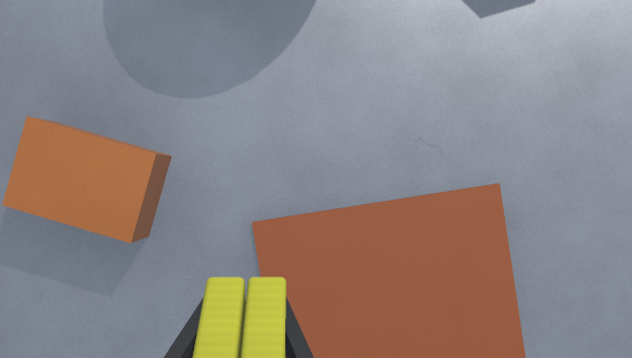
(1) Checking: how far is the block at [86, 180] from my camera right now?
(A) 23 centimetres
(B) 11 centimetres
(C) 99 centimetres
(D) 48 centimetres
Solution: (A)
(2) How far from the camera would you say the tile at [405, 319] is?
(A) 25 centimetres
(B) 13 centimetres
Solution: (A)
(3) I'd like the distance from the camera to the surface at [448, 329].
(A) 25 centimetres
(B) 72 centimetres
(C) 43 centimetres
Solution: (A)
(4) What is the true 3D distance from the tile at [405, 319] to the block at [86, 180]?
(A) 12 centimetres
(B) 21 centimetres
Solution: (A)
